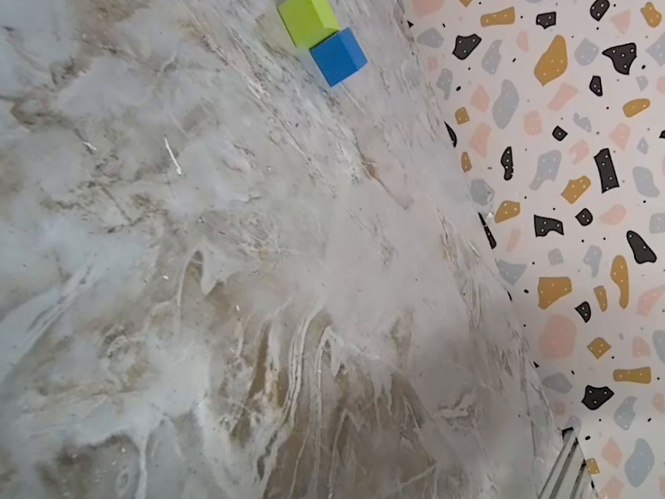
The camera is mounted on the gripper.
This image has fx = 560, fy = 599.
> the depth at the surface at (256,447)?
roughly 27.4 cm
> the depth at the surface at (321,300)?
roughly 36.0 cm
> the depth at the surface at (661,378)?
roughly 65.5 cm
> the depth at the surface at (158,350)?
roughly 25.7 cm
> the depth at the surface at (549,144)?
roughly 73.4 cm
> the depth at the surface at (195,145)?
roughly 32.6 cm
